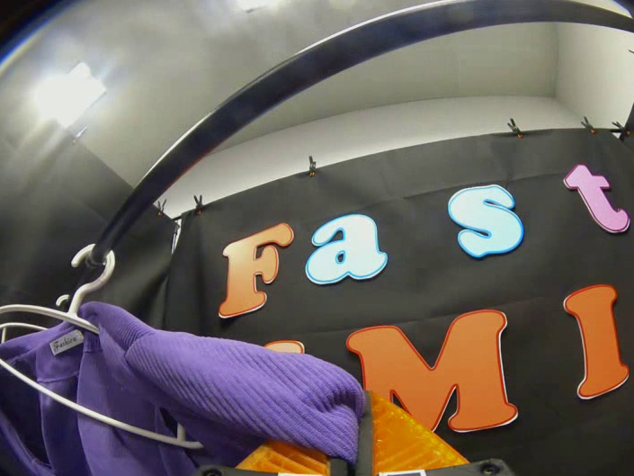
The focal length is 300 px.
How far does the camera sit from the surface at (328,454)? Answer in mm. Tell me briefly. It's 67 millimetres away.
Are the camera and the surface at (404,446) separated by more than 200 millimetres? No.
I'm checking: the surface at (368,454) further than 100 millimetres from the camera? No.
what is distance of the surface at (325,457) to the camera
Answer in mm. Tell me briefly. The surface at (325,457) sits about 66 millimetres away.
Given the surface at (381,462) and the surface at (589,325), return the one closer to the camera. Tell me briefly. The surface at (381,462) sits closer.
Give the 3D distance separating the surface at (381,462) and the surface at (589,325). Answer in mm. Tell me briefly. 420 millimetres or so.
